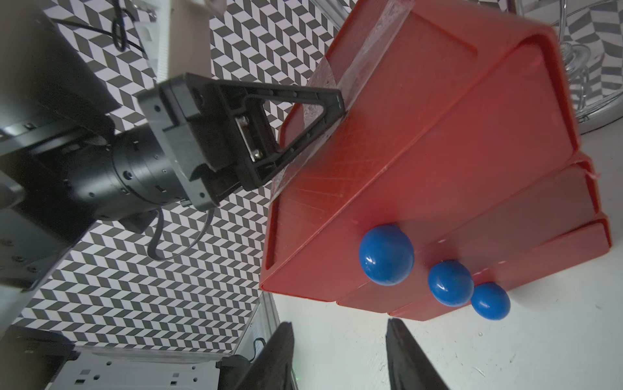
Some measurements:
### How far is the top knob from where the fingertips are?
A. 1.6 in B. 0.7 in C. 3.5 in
A. 1.6 in

